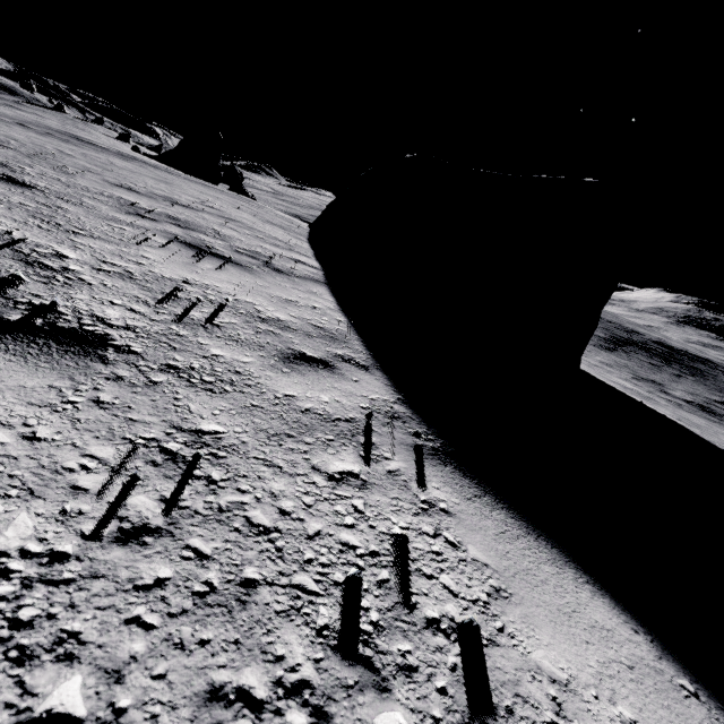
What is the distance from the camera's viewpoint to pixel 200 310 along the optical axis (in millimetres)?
2555

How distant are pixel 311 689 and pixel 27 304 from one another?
2087 millimetres

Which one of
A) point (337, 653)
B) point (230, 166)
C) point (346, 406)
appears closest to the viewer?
point (337, 653)

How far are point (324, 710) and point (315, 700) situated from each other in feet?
0.08

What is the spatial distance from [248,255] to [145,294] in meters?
2.92

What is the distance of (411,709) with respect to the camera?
802 millimetres

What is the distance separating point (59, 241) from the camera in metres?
2.82

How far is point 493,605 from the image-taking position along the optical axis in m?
1.15

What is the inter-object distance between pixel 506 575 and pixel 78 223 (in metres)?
4.50

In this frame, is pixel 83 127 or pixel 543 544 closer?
pixel 543 544

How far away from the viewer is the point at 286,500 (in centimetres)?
124

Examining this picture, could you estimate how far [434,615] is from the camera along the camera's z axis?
104 cm

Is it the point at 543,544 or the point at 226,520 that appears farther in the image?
the point at 543,544

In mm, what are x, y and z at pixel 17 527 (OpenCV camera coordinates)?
(-808, 389, 850)

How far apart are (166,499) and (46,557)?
0.95 ft

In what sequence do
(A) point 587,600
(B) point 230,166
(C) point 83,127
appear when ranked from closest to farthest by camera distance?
1. (A) point 587,600
2. (C) point 83,127
3. (B) point 230,166

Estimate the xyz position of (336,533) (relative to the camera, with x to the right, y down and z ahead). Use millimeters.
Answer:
(-84, 564, 1190)

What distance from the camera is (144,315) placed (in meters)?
2.16

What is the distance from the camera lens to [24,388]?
128cm

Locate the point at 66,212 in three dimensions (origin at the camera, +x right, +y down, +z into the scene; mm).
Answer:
(-3087, -1564, 3777)

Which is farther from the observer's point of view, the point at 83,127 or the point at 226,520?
the point at 83,127

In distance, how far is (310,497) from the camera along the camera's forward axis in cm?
130

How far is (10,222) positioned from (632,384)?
117 feet
